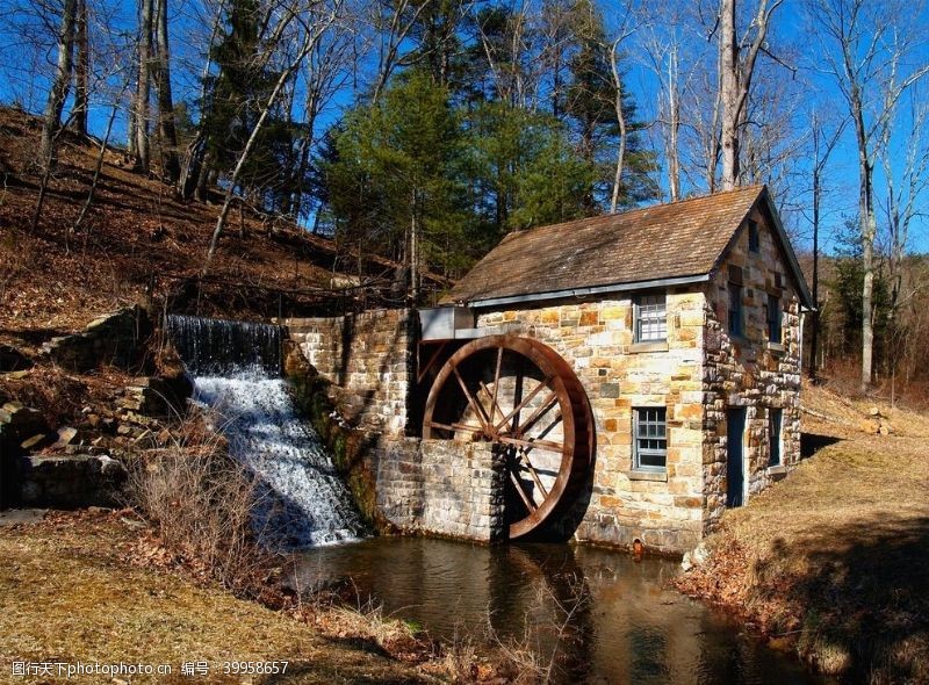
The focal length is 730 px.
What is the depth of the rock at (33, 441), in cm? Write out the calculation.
Edges: (22, 449), (45, 433)
Actual size ≈ 33.2 cm
Size in pixels = sqrt((45 - 22)^2 + (449 - 433)^2) = 28 px
Depth = focal length * actual size / size in pixels = 730 * 33.2 / 28 = 865.6 cm
